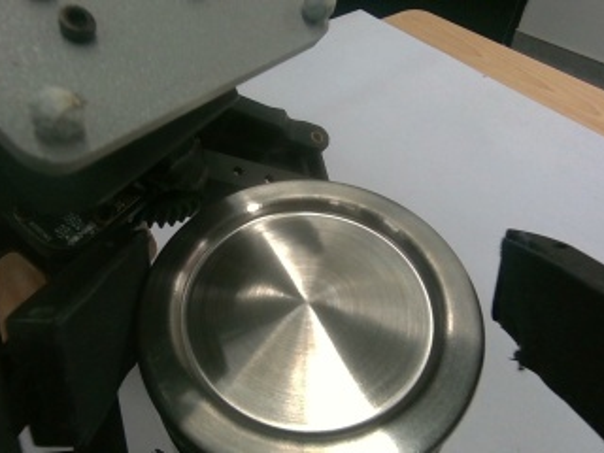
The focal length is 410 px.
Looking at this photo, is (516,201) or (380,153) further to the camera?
(380,153)

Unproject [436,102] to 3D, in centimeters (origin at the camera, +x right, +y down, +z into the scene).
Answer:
(12.4, -11.4, 38.2)

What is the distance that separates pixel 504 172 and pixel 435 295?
276 mm

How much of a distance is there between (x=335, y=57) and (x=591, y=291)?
41.5 cm

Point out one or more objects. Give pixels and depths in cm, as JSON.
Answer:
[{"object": "tin", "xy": [312, 316], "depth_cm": 7.8}]

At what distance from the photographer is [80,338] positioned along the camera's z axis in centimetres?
6.0

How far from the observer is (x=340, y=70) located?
423mm

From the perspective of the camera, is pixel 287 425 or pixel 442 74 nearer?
pixel 287 425

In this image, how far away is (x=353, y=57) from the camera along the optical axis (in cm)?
43.8

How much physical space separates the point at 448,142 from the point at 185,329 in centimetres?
31.9

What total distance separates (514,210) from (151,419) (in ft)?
0.880

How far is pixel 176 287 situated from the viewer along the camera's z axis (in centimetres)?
7.9

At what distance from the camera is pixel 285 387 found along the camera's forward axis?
0.234ft

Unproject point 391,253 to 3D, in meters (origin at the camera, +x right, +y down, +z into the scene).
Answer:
(0.019, 0.006, 0.088)

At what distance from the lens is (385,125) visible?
14.31 inches

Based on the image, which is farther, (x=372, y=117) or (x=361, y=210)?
(x=372, y=117)

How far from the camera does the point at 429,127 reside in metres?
0.359

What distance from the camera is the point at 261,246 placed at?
8.5 cm
